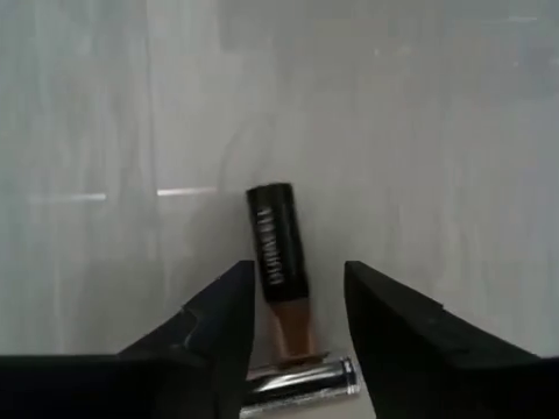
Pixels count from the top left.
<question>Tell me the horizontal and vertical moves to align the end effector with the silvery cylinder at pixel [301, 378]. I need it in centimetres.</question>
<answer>right: 0.1 centimeters and down: 2.4 centimeters</answer>
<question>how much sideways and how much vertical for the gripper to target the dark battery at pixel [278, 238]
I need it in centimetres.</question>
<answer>left: 0.5 centimeters and up: 1.2 centimeters</answer>
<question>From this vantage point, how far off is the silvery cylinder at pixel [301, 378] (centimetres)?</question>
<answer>10.4 centimeters</answer>
